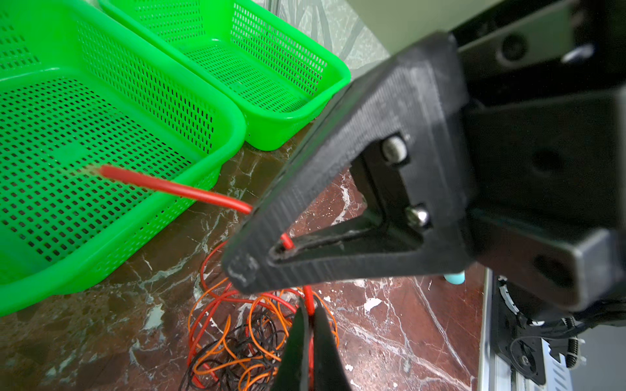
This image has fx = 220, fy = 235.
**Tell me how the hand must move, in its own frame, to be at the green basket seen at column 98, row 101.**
Move 0.31m left, 0.06m up and 0.29m forward.

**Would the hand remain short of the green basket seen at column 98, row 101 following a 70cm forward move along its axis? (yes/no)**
no

